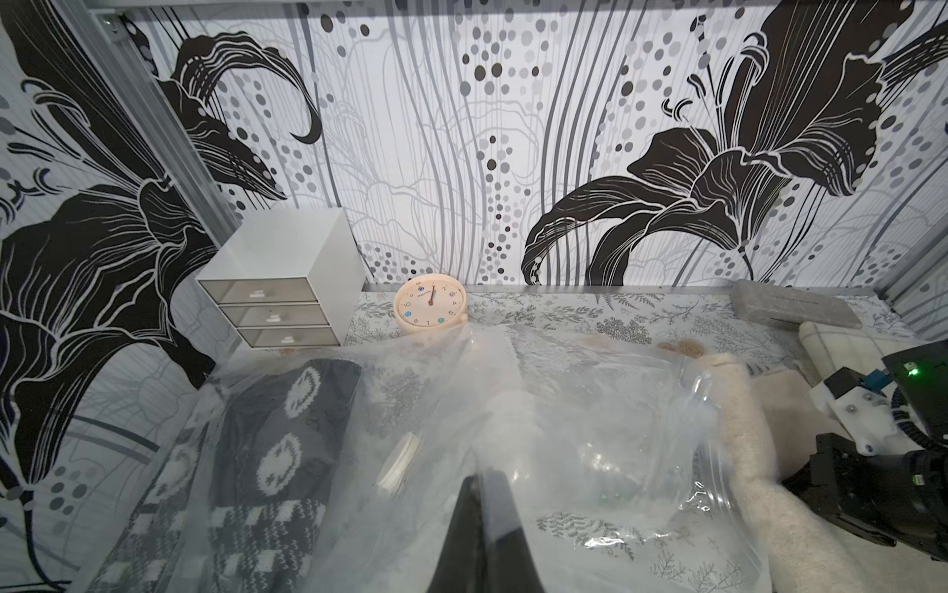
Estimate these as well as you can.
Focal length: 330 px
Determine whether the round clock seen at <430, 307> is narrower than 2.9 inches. No.
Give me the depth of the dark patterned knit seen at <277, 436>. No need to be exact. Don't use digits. Sixteen inches.
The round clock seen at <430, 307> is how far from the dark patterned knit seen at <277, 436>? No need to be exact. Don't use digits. Eleven inches.
